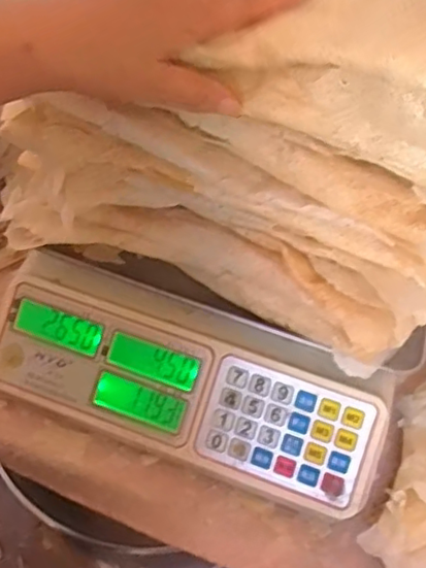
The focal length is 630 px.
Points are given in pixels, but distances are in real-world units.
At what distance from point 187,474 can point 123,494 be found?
0.174ft

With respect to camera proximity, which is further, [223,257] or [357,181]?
[223,257]

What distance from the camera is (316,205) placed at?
0.40 meters

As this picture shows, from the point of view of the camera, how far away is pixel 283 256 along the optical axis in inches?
16.99

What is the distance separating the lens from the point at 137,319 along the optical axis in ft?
1.66

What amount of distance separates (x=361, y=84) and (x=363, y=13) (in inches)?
1.35

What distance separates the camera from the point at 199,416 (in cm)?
49.5

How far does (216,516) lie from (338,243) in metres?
0.24

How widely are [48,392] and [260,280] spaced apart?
0.639ft

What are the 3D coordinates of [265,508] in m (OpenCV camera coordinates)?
(0.040, 0.173, 0.508)

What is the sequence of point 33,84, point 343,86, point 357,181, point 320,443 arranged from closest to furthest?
point 33,84
point 343,86
point 357,181
point 320,443

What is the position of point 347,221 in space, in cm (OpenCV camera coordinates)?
(8.3, -3.9, 39.4)

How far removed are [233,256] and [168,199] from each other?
0.06m

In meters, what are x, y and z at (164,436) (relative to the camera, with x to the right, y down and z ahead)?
(-0.038, 0.117, 0.499)

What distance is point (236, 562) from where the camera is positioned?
1.634ft

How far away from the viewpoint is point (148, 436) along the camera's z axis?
1.646ft

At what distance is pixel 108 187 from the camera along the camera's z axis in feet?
1.42

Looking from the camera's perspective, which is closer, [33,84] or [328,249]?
[33,84]

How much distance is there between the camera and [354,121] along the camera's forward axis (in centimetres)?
33.8

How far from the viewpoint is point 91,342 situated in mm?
508

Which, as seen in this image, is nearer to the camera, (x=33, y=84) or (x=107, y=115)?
(x=33, y=84)

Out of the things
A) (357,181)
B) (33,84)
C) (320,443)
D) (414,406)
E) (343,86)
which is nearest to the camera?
(33,84)

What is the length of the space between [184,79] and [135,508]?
34.5 centimetres
